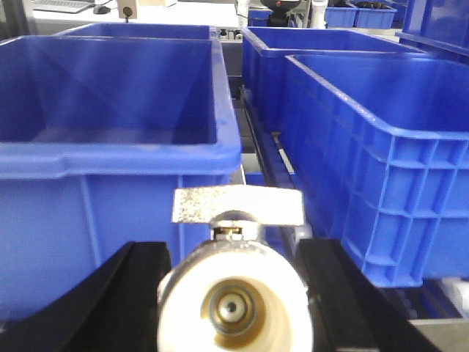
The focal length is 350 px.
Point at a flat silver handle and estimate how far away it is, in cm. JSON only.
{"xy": [236, 204], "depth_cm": 10.0}
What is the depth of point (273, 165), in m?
0.592
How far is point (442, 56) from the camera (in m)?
0.675
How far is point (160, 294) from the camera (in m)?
0.089
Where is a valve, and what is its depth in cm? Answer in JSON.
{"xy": [233, 309], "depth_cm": 8.9}
